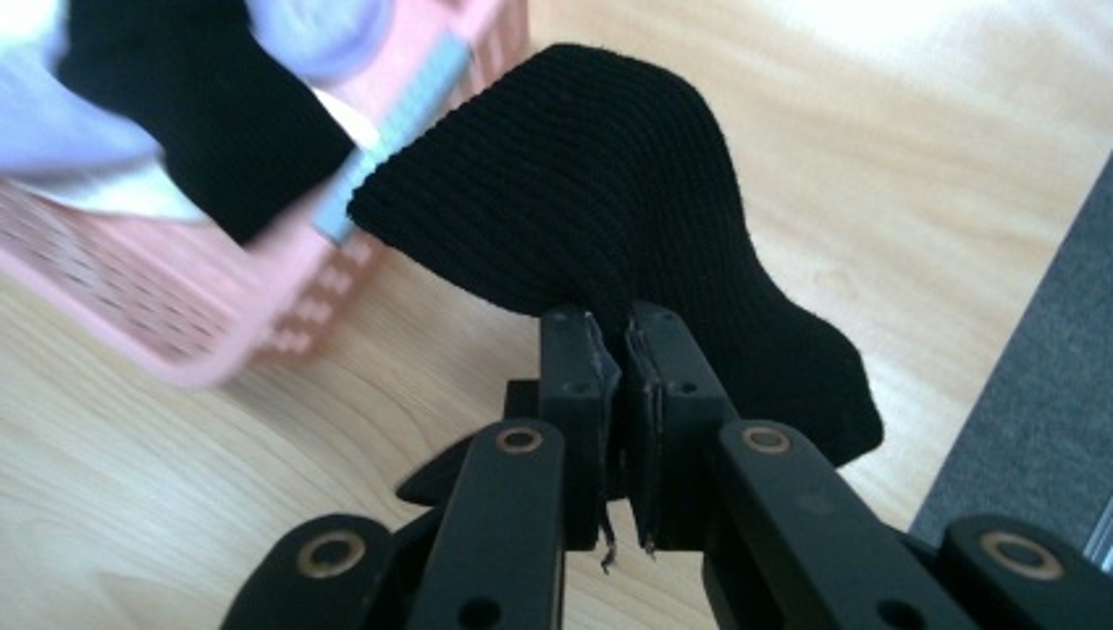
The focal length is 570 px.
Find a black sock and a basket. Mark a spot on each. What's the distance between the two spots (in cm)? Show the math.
Black sock: pixel (169, 61), depth ≈ 25.9 cm
Basket: pixel (206, 308), depth ≈ 26.3 cm
Offset across the image ≈ 11.4 cm
Depth offset = 26.3 - 25.9 = 0.4 cm
Total distance = √(offset across the image² + depth offset²) = √(11.4² + 0.4²) = 11.4 cm
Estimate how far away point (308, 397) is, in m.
0.260
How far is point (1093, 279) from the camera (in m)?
0.869
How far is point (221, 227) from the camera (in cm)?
25.2
